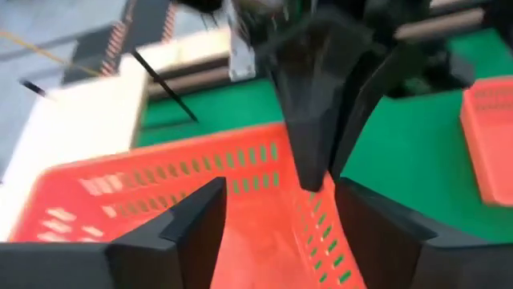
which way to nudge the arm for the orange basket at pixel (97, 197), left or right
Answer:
Confirmed: left.
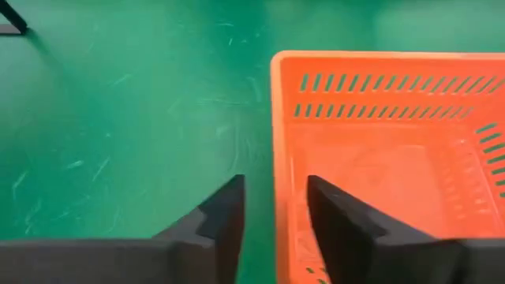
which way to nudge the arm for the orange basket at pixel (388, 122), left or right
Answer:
Confirmed: right.
